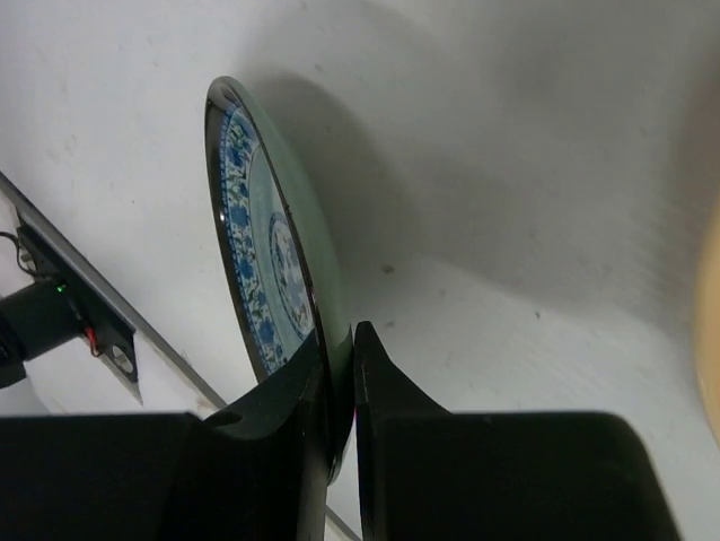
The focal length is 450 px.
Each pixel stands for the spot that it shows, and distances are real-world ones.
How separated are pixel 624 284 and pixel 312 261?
88 mm

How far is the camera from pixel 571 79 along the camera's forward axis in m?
0.11

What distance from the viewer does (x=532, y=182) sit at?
0.13 meters

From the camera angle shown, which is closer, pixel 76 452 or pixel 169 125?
pixel 76 452

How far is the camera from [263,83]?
173mm

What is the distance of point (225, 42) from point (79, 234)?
25.6 centimetres

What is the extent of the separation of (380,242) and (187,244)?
0.464 ft

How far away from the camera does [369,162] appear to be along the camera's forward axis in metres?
0.16

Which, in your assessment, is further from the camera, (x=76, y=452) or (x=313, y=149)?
(x=313, y=149)

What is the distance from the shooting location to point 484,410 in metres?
0.18

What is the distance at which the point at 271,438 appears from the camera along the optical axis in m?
0.06

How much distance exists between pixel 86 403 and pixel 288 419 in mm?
665

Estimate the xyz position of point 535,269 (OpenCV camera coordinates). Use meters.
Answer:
(0.055, 0.000, 0.139)

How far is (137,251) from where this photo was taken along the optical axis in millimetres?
305

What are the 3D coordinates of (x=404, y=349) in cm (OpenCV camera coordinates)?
(1.9, 3.4, 18.9)

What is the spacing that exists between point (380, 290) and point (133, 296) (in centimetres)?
24.4

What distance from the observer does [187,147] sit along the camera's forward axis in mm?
220

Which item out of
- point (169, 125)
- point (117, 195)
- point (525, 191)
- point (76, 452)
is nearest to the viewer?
point (76, 452)

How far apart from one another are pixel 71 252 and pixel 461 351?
0.36m

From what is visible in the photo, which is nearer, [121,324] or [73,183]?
[73,183]

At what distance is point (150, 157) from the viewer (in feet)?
0.80

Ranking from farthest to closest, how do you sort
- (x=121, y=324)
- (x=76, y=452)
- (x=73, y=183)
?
(x=121, y=324) → (x=73, y=183) → (x=76, y=452)

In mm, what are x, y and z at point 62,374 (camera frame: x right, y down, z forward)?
(-414, 144, 615)
